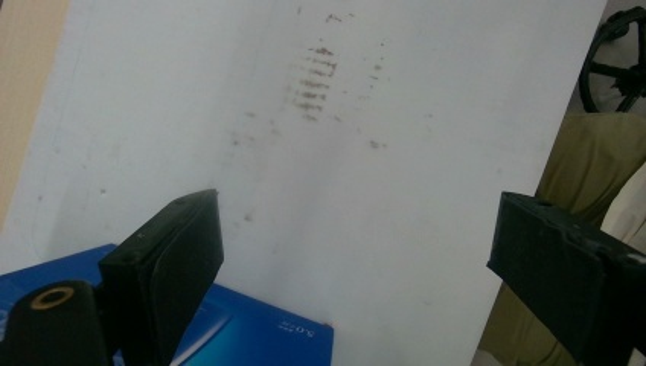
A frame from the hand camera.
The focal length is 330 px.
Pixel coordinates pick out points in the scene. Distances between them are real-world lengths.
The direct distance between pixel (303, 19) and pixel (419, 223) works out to twenty-three centimetres.
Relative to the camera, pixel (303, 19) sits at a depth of thirty-two centimetres.
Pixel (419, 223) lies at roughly thirty-two centimetres from the camera.
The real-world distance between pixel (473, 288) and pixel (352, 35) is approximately twenty-seven centimetres.
